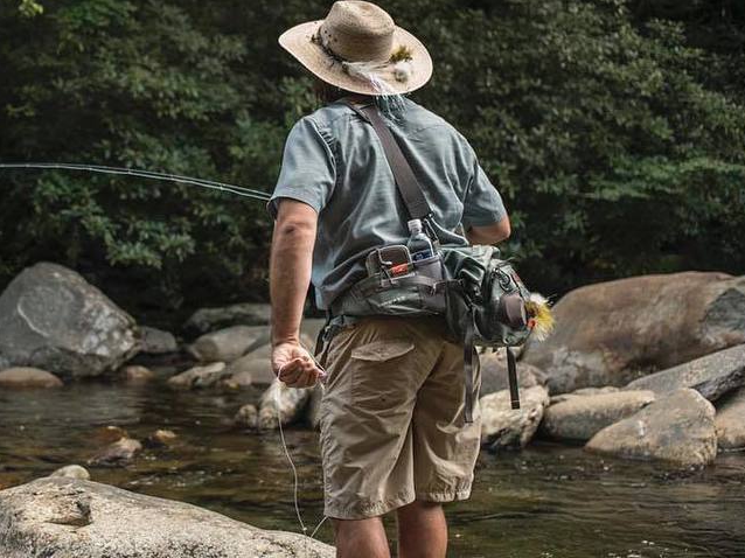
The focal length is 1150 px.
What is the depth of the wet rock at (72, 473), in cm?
613.3
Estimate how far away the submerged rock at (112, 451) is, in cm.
723.8
